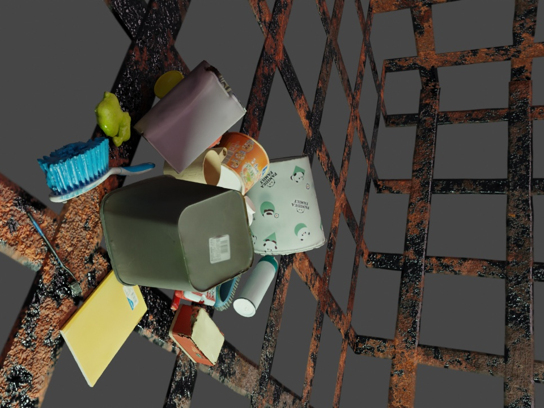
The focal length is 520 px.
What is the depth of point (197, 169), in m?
1.12
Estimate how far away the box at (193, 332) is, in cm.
123.3
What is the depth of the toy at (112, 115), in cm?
97.0
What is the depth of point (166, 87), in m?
1.14
